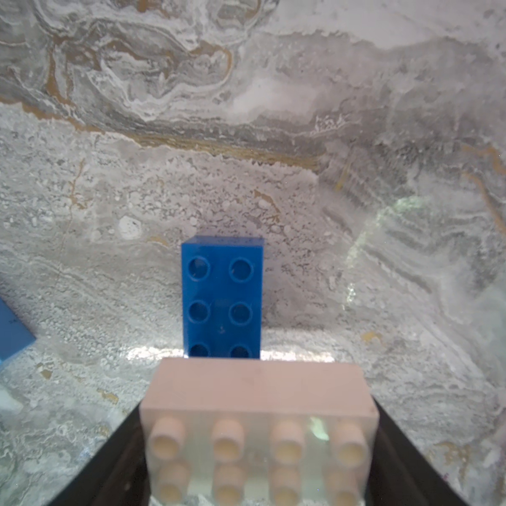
Q: Along the approach axis only, how far from the fingertips to the dark blue brick at pixel x=222, y=297?
A: Around 0.03 metres.
Q: Align with the dark blue brick at pixel x=222, y=297: left or right?
A: Left.
Q: From the fingertips, how would one move along the gripper's axes to arrive at the white brick at pixel x=259, y=391?
A: Right 0.00 metres; up 0.02 metres; back 0.01 metres.
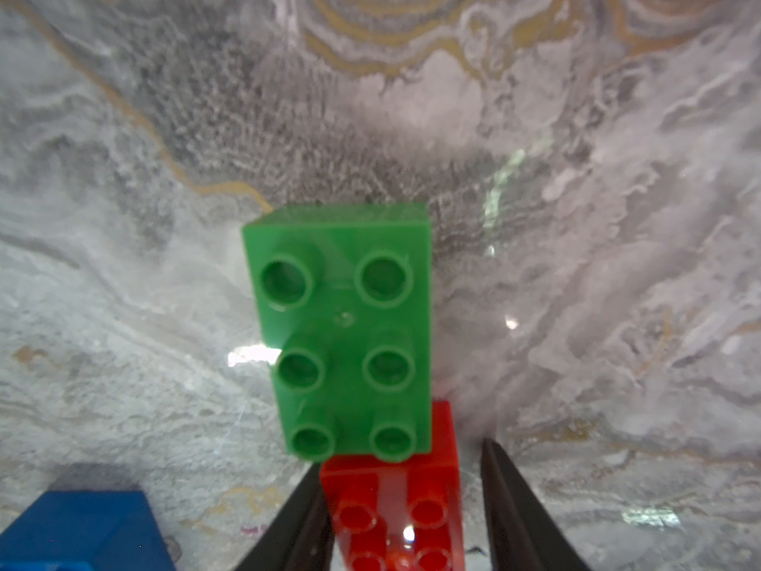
Q: Align with the green brick at pixel x=341, y=321: left or right?
A: Left.
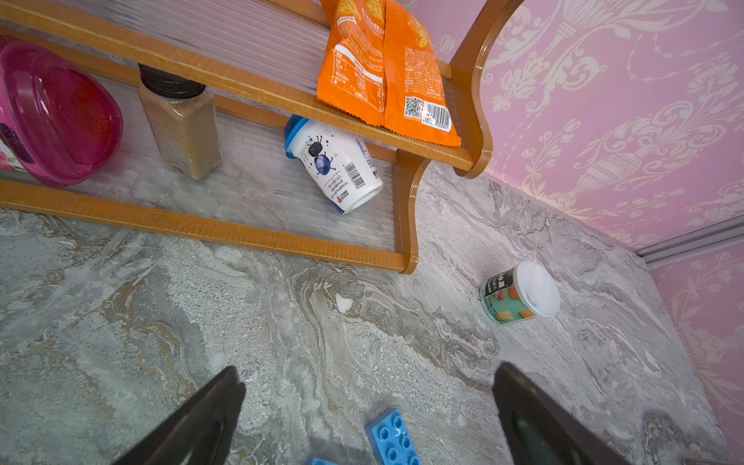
Q: Align with the blue brick at pixel x=393, y=436: left or right?
A: Right.
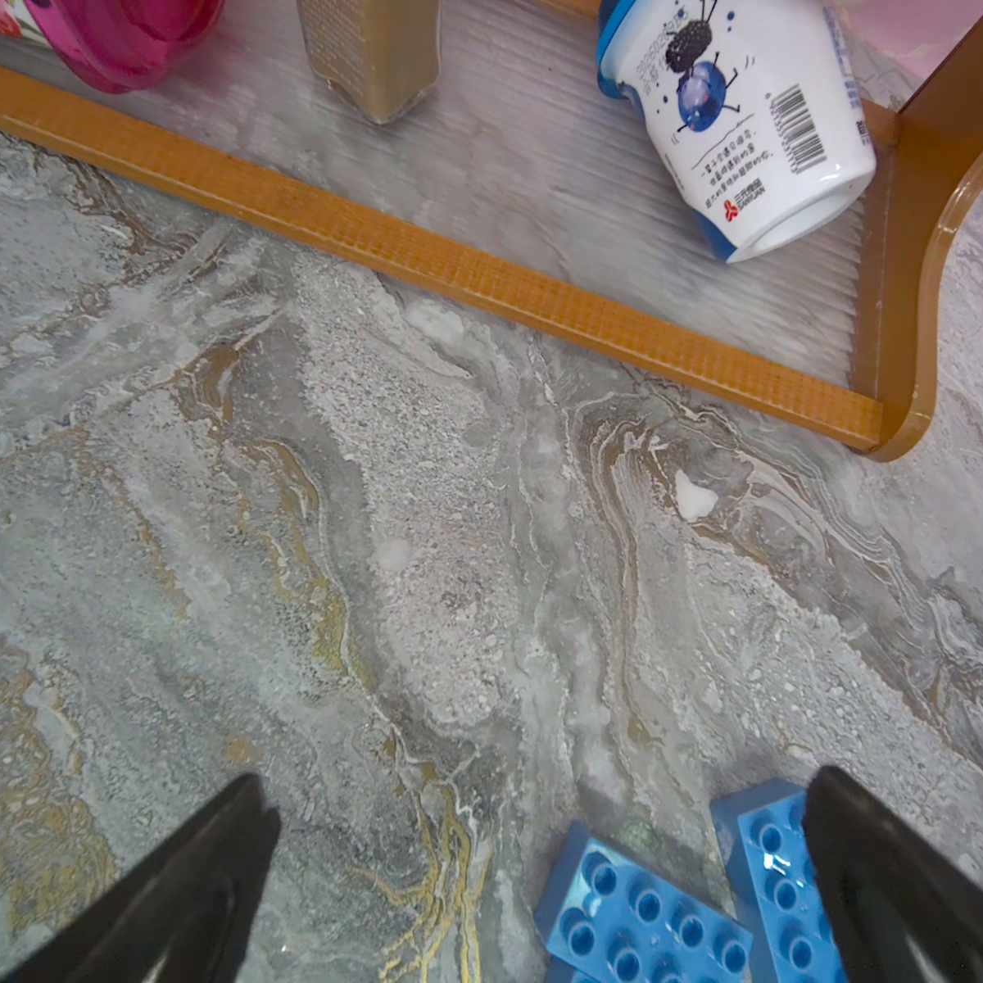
Q: Align with the light blue bricks: left or right?
A: Right.
